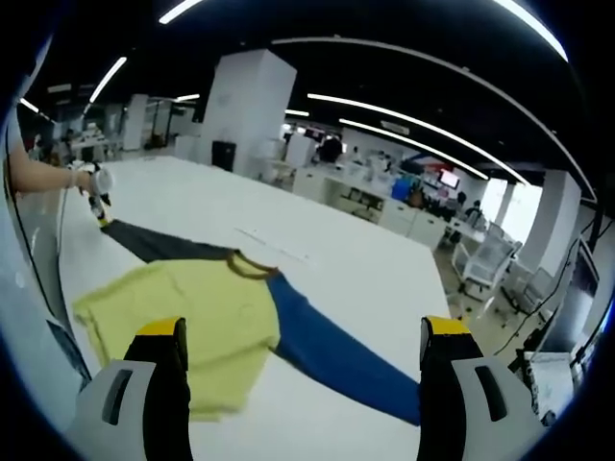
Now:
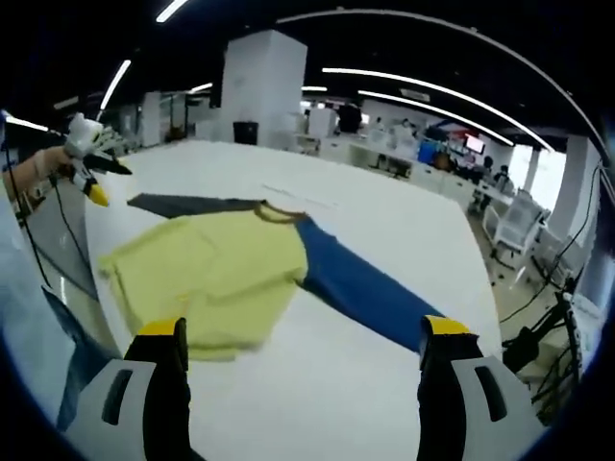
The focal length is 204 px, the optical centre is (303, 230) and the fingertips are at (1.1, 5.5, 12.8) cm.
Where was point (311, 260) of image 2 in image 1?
[283, 325]
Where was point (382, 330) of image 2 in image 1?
[354, 396]
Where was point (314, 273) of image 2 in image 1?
[286, 339]
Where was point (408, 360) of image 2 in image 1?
[381, 423]
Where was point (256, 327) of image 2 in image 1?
[233, 391]
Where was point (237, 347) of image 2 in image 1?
[219, 410]
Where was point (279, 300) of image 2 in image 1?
[252, 365]
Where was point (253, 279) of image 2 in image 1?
[227, 343]
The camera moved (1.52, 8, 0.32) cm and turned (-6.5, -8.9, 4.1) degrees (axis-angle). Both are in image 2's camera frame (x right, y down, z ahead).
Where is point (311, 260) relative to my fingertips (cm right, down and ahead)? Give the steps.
Match in image 1: (283, 325)
Lens distortion: too large to triangulate
Depth ≈ 35.5 cm
Right of the camera = (x − centre x) × depth ÷ focal length = (311 − 303) × 35.5 ÷ 204 = 1.4 cm
Down from the camera = (y − centre y) × depth ÷ focal length = (260 − 230) × 35.5 ÷ 204 = 5.2 cm
Offset = (right, down, depth) − fingertips = (1.4, 5.2, 35.5) − (1.1, 5.5, 12.8) = (0.3, -0.3, 22.7) cm
Between the fingers? no
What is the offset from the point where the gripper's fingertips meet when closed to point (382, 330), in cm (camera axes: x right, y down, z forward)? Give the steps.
Match in image 1: (354, 396)
Lens distortion: too large to triangulate
Depth ≈ 24.2 cm
Right of the camera ≈ 10.9 cm
Down from the camera ≈ 13.9 cm
Offset = (right, down, depth) − fingertips = (10.9, 13.9, 24.2) − (1.1, 5.5, 12.8) = (9.8, 8.4, 11.4) cm
Between the fingers? no
